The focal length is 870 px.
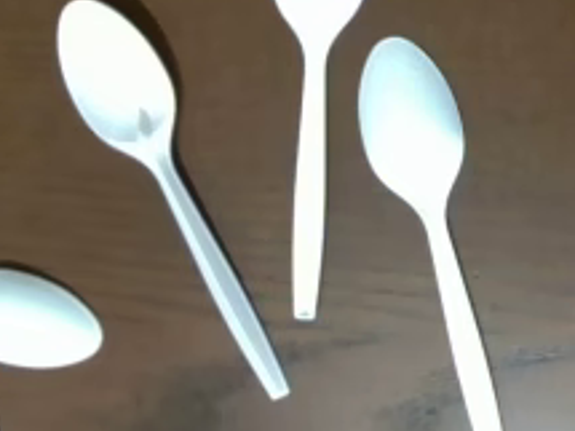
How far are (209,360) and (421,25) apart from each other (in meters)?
0.15

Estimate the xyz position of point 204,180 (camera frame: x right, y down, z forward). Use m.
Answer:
(-0.031, -0.014, 0.342)

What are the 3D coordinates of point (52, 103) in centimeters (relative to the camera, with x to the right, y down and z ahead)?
(-9.1, -4.5, 35.2)

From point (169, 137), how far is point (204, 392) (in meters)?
0.10

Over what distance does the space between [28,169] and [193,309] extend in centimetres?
8.6

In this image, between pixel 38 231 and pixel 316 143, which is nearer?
pixel 316 143

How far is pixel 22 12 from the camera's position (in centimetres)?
35.1

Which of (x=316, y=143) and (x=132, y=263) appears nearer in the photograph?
(x=316, y=143)

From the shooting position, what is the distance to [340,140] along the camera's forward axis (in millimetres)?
329

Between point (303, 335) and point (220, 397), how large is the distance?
4.1cm

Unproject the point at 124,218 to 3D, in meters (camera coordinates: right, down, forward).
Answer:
(-0.062, 0.000, 0.351)

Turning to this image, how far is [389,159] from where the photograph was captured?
323 mm

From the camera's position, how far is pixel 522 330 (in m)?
0.32

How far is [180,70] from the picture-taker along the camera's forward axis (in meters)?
0.34

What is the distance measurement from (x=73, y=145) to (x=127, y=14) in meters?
0.06

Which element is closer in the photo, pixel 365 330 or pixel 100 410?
pixel 365 330

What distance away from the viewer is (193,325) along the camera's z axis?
35.0cm

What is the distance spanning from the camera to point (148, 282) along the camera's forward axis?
13.85 inches

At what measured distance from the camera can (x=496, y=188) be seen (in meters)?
0.32

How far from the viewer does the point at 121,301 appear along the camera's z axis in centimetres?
35.5

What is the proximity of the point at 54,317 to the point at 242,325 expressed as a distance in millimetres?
75
